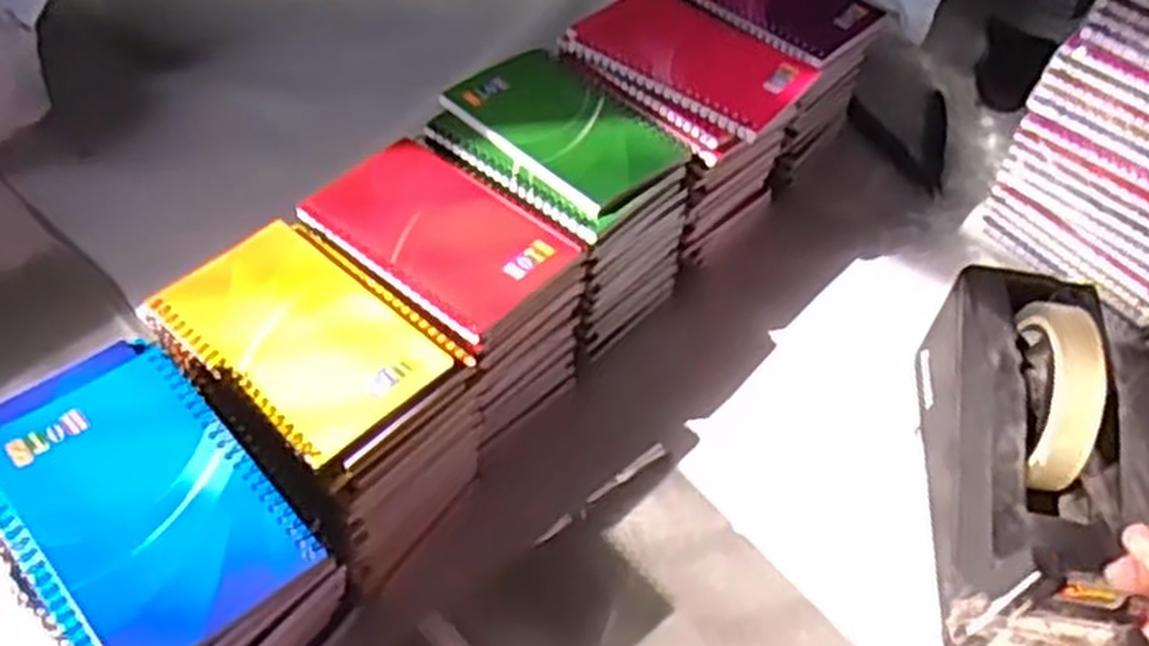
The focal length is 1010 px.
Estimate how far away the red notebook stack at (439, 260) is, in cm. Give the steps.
Edge pixels: (363, 160), (521, 303)
Physical size ≈ 12.0 cm
Apparent size = sqrt((521 - 363)^2 + (303 - 160)^2) = 213 px
Distance = focal length * physical size / apparent size = 1010 * 12.0 / 213 = 56.9 cm
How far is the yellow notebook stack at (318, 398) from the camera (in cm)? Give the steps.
Edge pixels: (219, 254), (439, 523)
Physical size ≈ 17.8 cm
Apparent size = sqrt((439 - 219)^2 + (523 - 254)^2) = 348 px
Distance = focal length * physical size / apparent size = 1010 * 17.8 / 348 = 51.7 cm
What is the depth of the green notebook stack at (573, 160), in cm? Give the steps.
Edge pixels: (462, 79), (633, 198)
Physical size ≈ 12.9 cm
Apparent size = sqrt((633 - 462)^2 + (198 - 79)^2) = 208 px
Distance = focal length * physical size / apparent size = 1010 * 12.9 / 208 = 62.6 cm
